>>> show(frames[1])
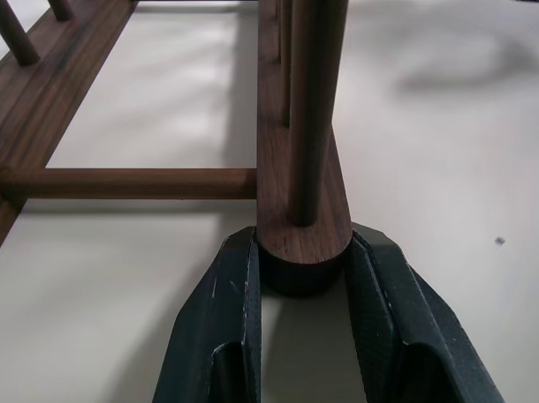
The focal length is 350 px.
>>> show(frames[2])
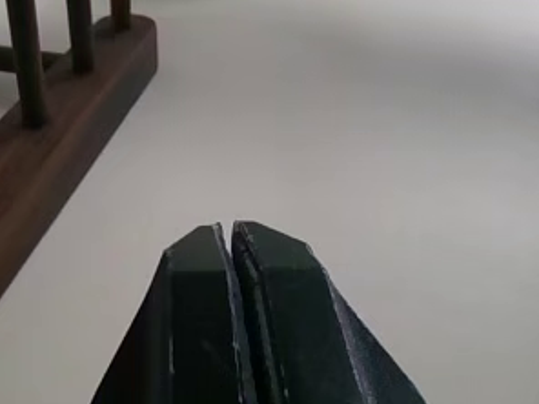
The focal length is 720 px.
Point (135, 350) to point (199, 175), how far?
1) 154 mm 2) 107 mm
1
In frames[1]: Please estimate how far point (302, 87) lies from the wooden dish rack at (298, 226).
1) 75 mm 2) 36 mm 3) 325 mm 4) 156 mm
2
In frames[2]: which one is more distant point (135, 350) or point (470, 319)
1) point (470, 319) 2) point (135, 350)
1
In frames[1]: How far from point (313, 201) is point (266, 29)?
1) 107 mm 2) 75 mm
1
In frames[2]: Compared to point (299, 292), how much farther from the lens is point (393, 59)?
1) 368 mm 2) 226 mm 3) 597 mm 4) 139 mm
2
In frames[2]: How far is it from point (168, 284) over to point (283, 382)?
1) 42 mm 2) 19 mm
2
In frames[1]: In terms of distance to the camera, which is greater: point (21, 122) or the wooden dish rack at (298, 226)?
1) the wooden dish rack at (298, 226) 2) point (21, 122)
2
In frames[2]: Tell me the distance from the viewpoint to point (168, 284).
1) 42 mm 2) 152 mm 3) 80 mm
3
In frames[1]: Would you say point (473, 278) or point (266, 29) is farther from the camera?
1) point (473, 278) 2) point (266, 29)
2
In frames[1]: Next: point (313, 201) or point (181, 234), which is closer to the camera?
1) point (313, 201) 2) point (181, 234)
1
